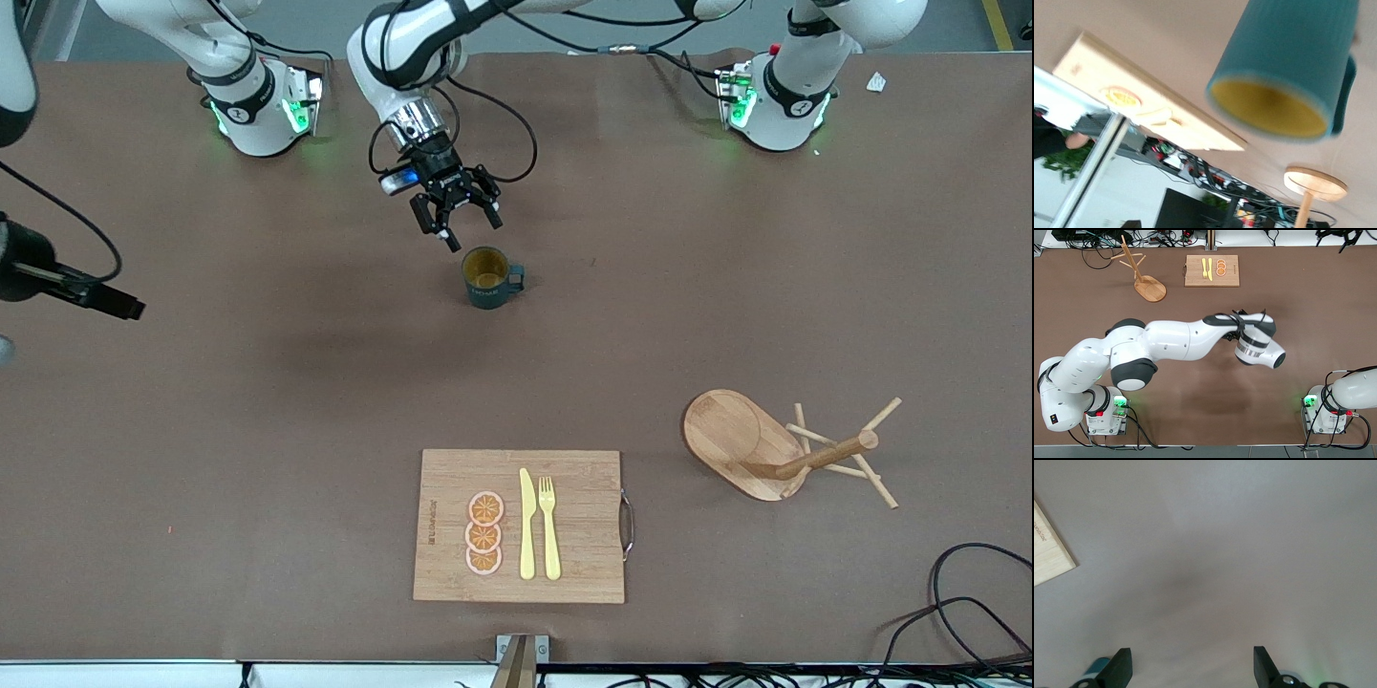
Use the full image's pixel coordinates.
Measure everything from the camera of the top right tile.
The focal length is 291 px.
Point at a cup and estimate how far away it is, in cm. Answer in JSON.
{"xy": [1292, 51], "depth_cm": 15.8}
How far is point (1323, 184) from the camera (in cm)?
60.8
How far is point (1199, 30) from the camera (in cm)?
29.5
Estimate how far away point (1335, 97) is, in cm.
17.0
